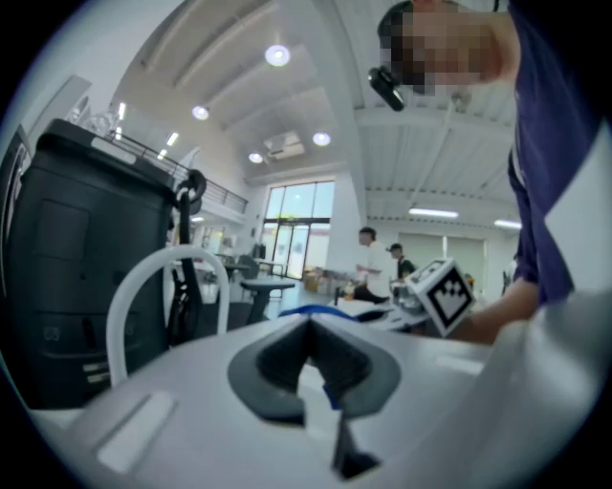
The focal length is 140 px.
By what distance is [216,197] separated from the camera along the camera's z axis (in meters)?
5.39

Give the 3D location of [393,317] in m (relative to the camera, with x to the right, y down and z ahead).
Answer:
(0.119, 0.100, 0.169)

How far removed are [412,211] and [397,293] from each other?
3507 mm

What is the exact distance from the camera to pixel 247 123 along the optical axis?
4.26m

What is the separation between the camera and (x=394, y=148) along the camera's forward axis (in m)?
1.70

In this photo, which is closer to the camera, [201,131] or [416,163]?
[416,163]

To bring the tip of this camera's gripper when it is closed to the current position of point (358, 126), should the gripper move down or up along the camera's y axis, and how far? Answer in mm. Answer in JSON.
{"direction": "up", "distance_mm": 1415}

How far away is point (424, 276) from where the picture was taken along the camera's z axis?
0.513 feet

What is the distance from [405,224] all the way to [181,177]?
8134 mm

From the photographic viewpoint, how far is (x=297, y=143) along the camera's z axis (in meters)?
4.75

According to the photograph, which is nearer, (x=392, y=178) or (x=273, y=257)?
(x=392, y=178)

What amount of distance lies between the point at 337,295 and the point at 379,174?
7.830ft

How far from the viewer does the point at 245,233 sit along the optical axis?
649.8cm

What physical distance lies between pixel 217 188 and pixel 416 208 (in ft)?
22.80

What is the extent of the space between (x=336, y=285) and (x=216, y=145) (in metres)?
7.02

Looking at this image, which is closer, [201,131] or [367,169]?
[367,169]

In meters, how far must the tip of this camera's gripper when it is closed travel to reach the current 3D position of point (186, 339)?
0.63

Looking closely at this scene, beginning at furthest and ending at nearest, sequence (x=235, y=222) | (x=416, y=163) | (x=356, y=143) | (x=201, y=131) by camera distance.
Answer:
(x=235, y=222) > (x=201, y=131) > (x=416, y=163) > (x=356, y=143)

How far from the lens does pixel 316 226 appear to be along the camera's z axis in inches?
220.89

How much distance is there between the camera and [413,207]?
2782mm

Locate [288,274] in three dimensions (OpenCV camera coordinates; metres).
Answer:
(-0.753, 1.180, 5.678)

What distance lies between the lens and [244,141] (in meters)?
5.17

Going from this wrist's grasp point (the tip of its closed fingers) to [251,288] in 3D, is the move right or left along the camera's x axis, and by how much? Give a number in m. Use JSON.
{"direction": "left", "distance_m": 0.214}

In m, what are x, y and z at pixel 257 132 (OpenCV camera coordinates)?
(-1.955, -4.492, 4.686)

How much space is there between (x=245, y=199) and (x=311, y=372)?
7479 mm

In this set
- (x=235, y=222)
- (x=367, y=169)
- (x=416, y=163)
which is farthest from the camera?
(x=235, y=222)

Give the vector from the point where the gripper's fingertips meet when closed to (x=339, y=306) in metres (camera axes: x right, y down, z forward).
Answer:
(0.291, 0.503, 1.130)
